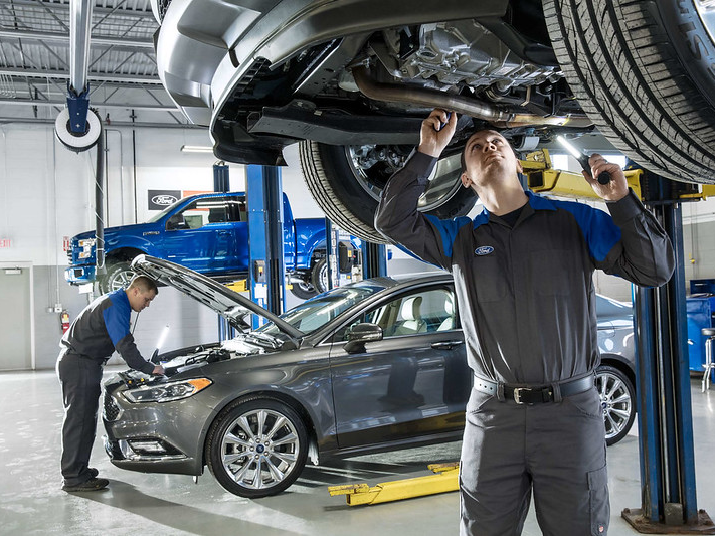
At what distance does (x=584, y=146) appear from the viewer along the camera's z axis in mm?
3330

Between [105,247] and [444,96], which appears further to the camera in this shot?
[105,247]

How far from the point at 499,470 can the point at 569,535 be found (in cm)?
25

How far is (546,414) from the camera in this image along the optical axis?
5.81 ft

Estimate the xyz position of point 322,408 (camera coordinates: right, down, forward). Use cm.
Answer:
(-22, 88, 387)

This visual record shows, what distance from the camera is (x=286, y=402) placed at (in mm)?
3907

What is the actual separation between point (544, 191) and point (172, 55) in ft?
10.1

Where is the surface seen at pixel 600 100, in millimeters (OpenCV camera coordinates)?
(495, -341, 1257)

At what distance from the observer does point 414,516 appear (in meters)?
3.39

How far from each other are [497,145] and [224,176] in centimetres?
818

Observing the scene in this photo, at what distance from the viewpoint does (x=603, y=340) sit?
4.43 metres

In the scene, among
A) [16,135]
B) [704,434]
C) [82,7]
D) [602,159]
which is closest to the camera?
[602,159]

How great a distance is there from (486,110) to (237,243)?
6.71m

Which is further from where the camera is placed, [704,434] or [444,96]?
[704,434]

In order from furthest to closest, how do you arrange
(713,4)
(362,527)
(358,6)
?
(362,527), (358,6), (713,4)

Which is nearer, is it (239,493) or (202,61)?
(202,61)

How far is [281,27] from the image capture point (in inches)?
63.1

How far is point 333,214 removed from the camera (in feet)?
9.47

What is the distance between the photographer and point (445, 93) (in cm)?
199

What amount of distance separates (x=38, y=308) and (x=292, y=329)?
10.8 meters

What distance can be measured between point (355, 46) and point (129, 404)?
293cm

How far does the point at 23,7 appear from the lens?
9.02 m

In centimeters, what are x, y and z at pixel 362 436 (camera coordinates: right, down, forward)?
(3, 106, 389)
